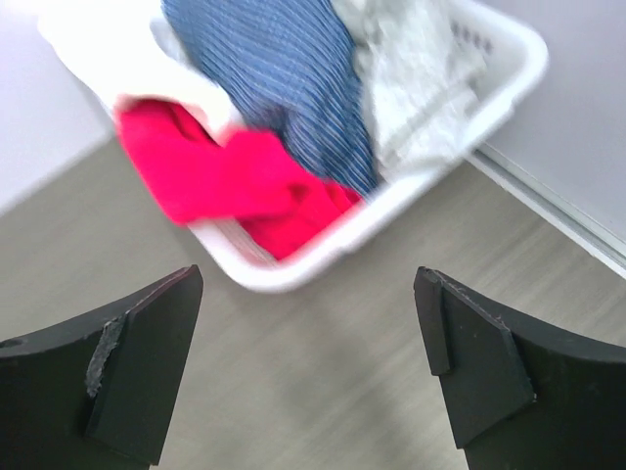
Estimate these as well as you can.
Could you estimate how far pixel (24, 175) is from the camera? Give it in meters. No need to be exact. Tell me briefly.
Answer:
The camera sees pixel (24, 175) at a depth of 0.44 m.
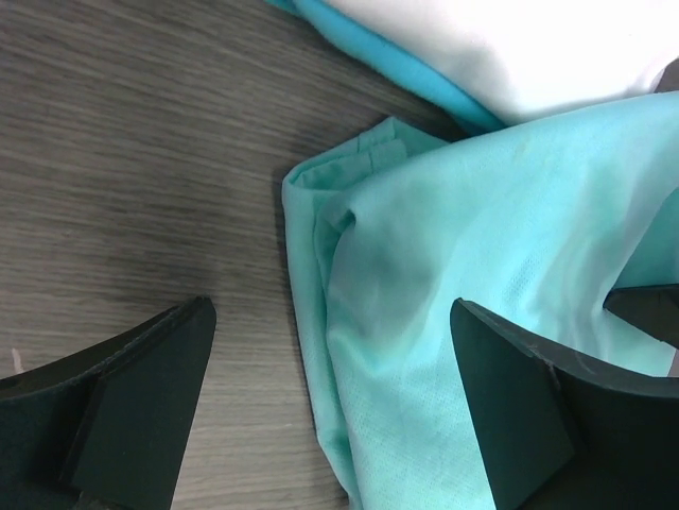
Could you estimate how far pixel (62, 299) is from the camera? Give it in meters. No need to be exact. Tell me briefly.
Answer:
The camera sees pixel (62, 299) at a depth of 0.13 m.
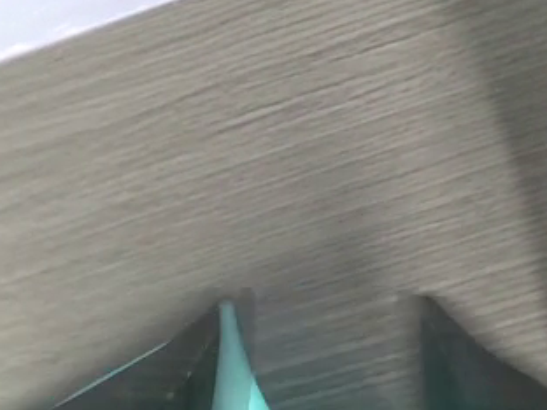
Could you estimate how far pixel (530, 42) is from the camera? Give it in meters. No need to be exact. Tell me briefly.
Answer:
The camera sees pixel (530, 42) at a depth of 0.25 m.
